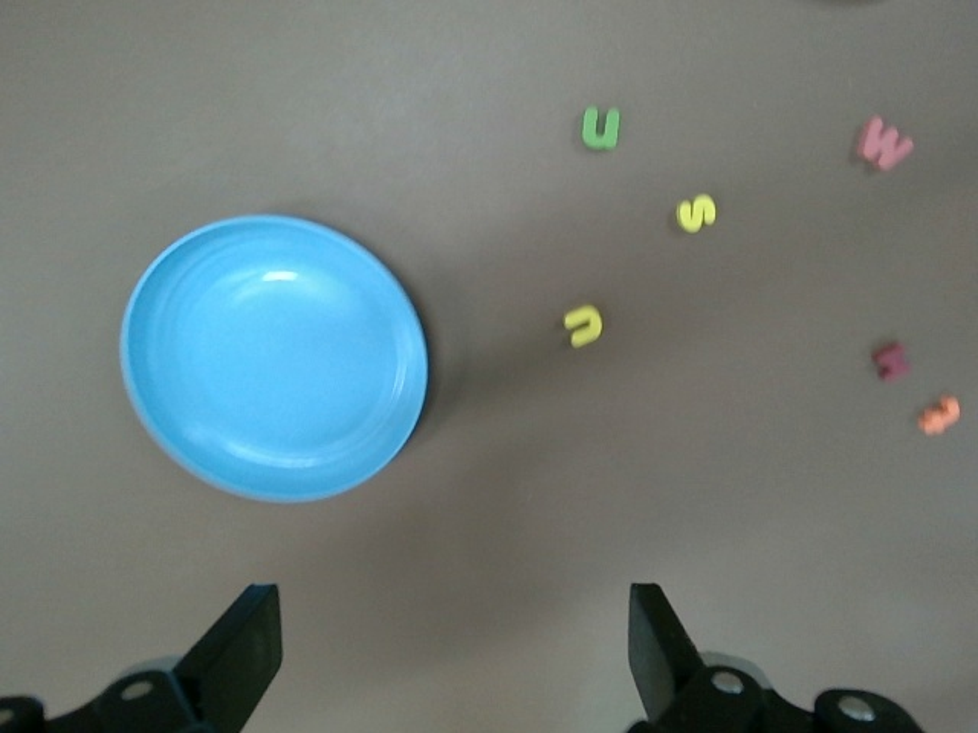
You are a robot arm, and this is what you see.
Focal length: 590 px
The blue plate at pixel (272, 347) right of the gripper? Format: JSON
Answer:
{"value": false}
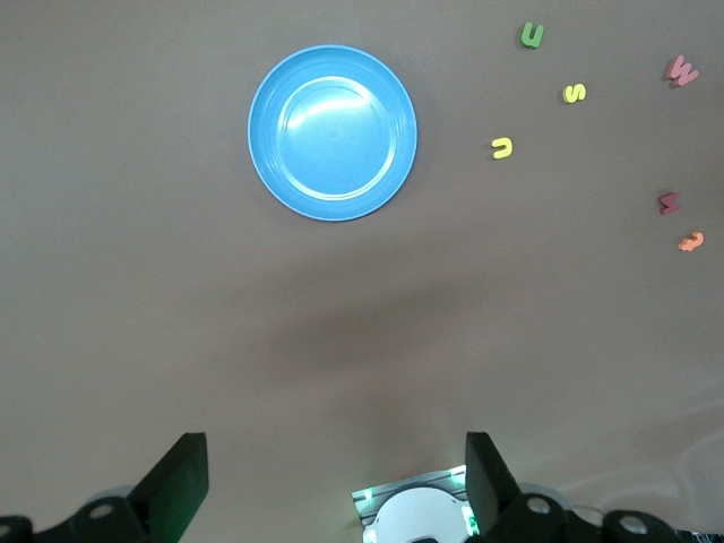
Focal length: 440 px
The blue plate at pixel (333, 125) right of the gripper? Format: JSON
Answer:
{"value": false}
